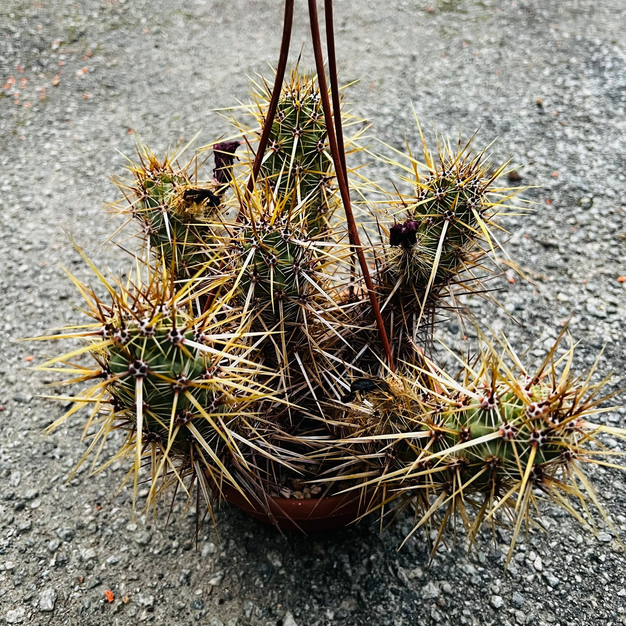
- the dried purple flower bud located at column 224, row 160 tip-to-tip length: 0.039 meters
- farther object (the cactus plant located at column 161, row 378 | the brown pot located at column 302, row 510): the brown pot
